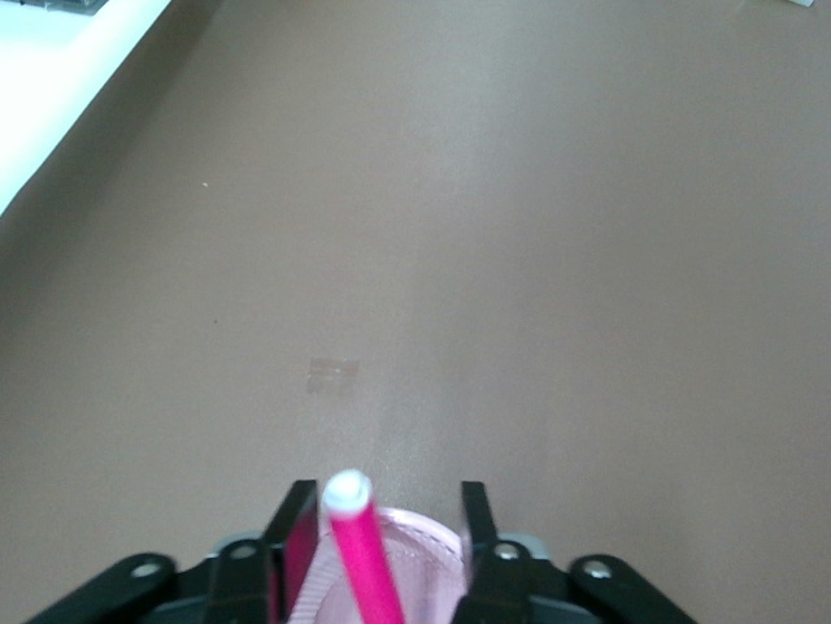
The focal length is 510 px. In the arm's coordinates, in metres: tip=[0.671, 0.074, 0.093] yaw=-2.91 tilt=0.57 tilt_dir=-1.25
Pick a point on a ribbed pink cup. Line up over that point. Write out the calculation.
Ribbed pink cup: at (423, 566)
Spot straight below the gripper: (390, 511)
Offset right in the picture ≈ 0.009 m
Offset up in the picture ≈ -0.015 m
Picture right, in the arm's axes = (cos(yaw), sin(yaw)) = (cos(-2.91), sin(-2.91)) = (-0.973, -0.230)
Picture up, in the arm's axes = (-sin(yaw), cos(yaw)) = (0.230, -0.973)
Move = offset right × picture right + offset up × picture up = 0.009 × (-0.973, -0.230) + (-0.015) × (0.230, -0.973) = (-0.012, 0.013) m
Goal = tip + move = (0.671, 0.074) + (-0.012, 0.013) = (0.659, 0.087) m
Distance to move = √((-0.012)² + 0.013²) = 0.018 m
Already lined up (within 0.02 m)? 0.018 < 0.02, so yes
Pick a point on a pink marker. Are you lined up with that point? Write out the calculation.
Pink marker: at (364, 553)
Spot straight below the gripper: (390, 511)
Offset right in the picture ≈ -0.008 m
Offset up in the picture ≈ -0.012 m
Picture right, in the arm's axes = (cos(yaw), sin(yaw)) = (cos(-2.91), sin(-2.91)) = (-0.973, -0.230)
Picture up, in the arm's axes = (-sin(yaw), cos(yaw)) = (0.230, -0.973)
Move = offset right × picture right + offset up × picture up = -0.008 × (-0.973, -0.230) + (-0.012) × (0.230, -0.973) = (0.005, 0.014) m
Goal = tip + move = (0.671, 0.074) + (0.005, 0.014) = (0.676, 0.088) m
Distance to move = √(0.005² + 0.014²) = 0.015 m
Lined up (within 0.02 m)? 0.015 < 0.02, so yes
